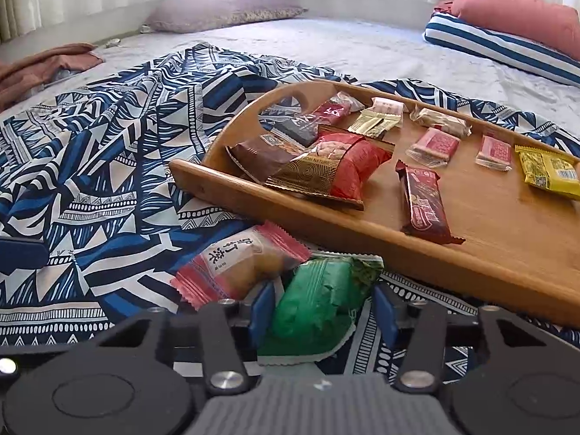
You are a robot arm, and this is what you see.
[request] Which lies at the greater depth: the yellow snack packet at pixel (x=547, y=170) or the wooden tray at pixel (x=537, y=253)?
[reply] The yellow snack packet.
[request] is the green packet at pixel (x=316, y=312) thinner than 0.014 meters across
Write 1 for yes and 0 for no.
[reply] 0
